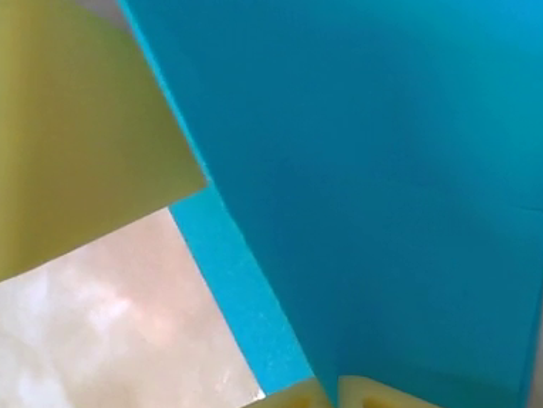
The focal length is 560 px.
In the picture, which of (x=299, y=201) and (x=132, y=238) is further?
(x=132, y=238)

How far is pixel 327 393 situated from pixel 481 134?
5.0 cm

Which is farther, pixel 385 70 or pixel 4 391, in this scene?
pixel 4 391

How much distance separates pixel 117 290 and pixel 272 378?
0.162 feet

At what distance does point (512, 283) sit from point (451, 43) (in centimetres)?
4.4

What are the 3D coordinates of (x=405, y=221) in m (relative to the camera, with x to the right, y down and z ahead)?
(0.025, 0.003, 0.101)

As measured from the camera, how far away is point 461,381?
95 mm

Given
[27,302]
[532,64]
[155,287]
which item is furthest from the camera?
[27,302]

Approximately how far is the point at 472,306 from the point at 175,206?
7.0 centimetres

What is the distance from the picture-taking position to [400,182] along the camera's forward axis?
0.334 feet

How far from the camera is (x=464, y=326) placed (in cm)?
9.5

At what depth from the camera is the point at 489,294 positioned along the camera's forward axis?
9.3 cm

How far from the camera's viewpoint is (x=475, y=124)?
0.095m

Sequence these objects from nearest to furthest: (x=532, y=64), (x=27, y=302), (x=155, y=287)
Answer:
(x=532, y=64) < (x=155, y=287) < (x=27, y=302)

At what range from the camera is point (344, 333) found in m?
0.104

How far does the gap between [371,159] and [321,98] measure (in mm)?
15

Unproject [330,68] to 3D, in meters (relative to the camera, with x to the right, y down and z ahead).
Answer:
(0.011, -0.026, 0.107)

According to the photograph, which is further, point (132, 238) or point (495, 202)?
point (132, 238)

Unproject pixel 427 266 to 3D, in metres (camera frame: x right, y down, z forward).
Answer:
(0.028, 0.011, 0.099)

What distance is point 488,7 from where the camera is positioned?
0.094 meters

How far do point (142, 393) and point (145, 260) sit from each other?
0.104 feet

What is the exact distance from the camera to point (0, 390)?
170 mm

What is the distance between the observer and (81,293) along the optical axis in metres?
0.152
